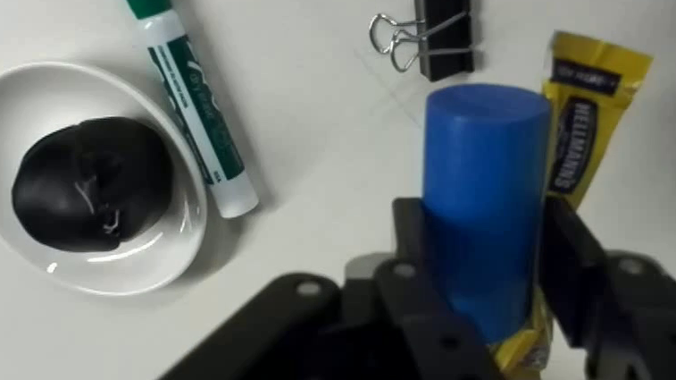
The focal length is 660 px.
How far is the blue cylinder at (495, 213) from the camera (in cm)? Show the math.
Real size ≈ 2.7 cm
Endpoints: (424, 206), (539, 218)
Size in the image = √((539 - 424)² + (218 - 206)²) = 116 px
Depth = focal length × real size / size in the image = 660 × 2.7 / 116 = 15.4 cm
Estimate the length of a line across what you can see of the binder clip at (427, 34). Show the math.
Real size ≈ 4.1 cm
Endpoints: (369, 37), (470, 32)
Size in the image = √((470 - 369)² + (37 - 32)²) = 101 px
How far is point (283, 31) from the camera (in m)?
0.268
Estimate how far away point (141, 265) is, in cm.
31.2
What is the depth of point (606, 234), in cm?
28.0
